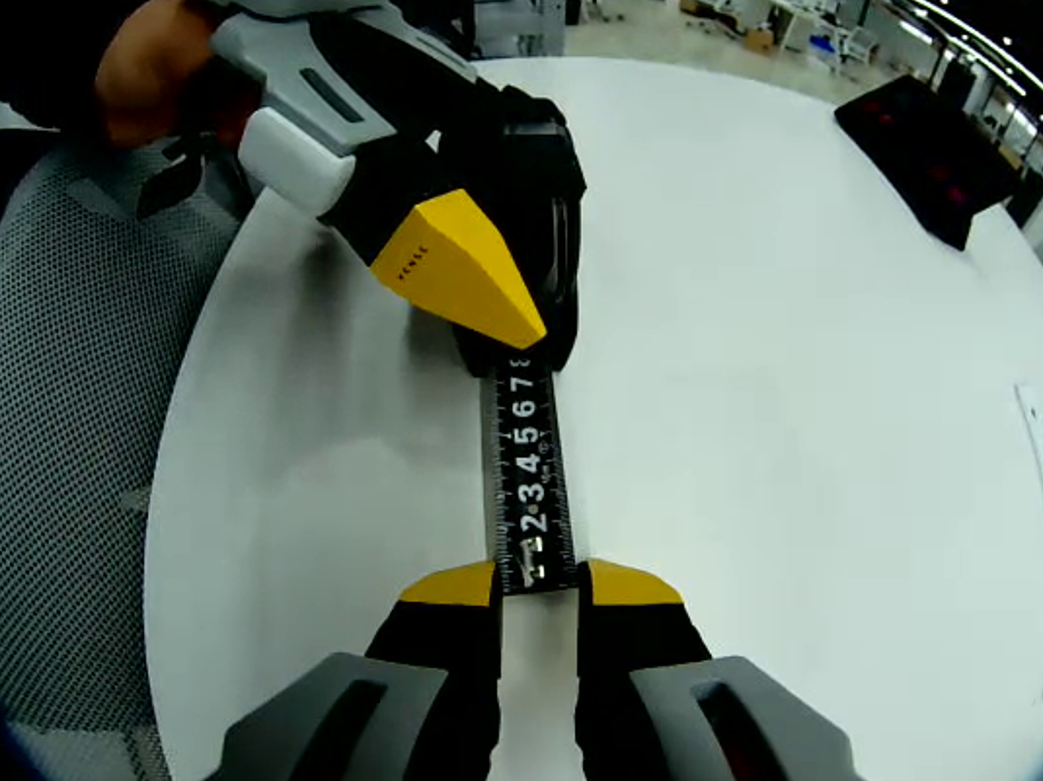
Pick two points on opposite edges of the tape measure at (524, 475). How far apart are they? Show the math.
Actual span ≈ 2.3 cm
Edges: (492, 479), (562, 471)
Span in the image = sqrt((562 - 492)^2 + (479 - 471)^2) = 70 px
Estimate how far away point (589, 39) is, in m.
2.27
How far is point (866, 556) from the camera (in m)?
0.12
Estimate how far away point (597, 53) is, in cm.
210.7
